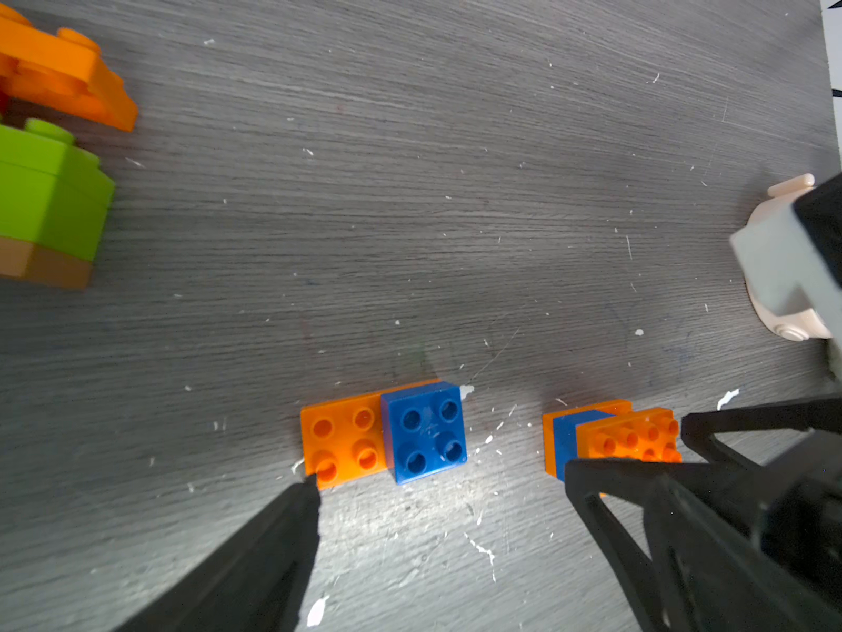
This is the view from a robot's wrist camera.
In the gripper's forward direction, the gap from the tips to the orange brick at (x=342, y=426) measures 4.9 cm.
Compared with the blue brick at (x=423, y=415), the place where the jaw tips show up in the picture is lower.
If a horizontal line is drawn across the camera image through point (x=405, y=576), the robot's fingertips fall above it.
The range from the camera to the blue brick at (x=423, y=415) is 14.2 cm.
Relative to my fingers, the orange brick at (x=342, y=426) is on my left.
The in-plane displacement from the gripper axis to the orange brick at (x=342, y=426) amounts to 5.5 cm to the left and 2.2 cm down.
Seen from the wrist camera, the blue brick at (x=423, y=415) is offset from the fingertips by 2.0 cm to the left.
